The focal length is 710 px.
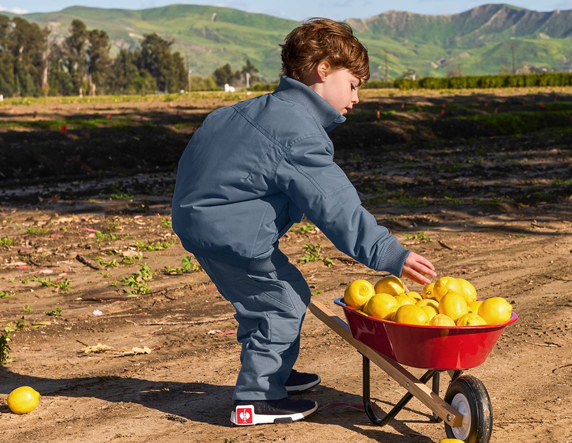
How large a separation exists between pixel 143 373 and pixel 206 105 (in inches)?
1489

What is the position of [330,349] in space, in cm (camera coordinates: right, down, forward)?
(32, 93, 516)

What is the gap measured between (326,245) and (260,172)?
212 inches

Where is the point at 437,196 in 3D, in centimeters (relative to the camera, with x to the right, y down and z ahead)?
(262, -43, 1230)

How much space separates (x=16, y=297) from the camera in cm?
693

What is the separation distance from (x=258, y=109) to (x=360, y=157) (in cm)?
1562

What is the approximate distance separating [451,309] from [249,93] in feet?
212

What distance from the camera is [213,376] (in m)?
4.72

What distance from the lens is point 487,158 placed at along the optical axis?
1825 centimetres

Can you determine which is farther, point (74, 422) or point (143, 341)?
point (143, 341)

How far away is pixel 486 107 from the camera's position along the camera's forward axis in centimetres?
3578

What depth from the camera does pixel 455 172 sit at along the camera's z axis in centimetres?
1567

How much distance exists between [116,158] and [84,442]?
15665 mm

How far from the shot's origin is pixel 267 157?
11.0 feet

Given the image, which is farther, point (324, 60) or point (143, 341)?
point (143, 341)

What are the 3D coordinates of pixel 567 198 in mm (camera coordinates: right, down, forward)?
(4610, -372, 11695)

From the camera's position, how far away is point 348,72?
3539 mm

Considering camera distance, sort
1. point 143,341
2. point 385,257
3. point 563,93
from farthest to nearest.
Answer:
point 563,93, point 143,341, point 385,257

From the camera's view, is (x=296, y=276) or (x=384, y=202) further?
(x=384, y=202)

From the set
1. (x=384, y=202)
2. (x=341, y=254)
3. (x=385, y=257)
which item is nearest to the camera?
(x=385, y=257)

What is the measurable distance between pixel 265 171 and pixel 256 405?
129 centimetres

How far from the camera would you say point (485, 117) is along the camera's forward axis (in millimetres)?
27109

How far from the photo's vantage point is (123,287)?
7168mm
